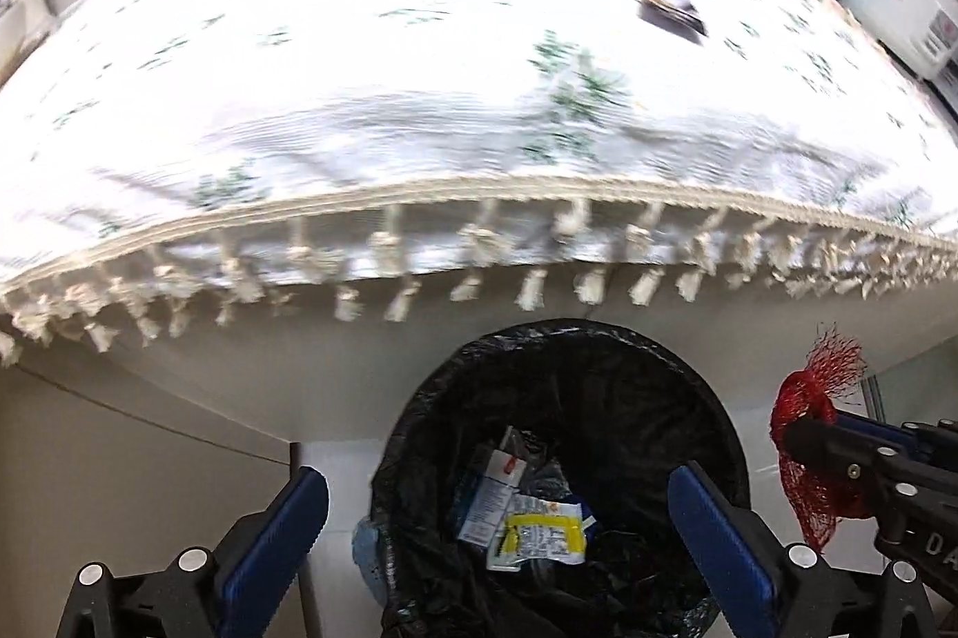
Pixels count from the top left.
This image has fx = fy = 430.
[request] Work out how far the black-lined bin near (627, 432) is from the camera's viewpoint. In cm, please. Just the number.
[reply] 40.3
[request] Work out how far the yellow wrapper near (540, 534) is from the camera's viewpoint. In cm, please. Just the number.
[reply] 43.6
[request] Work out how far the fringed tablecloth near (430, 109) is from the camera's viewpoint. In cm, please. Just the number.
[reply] 10.1
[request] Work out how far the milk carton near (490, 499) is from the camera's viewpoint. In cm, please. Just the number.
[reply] 44.8
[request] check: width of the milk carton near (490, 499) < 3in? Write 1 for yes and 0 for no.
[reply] 1
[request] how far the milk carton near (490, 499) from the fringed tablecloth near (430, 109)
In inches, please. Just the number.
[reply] 16.3
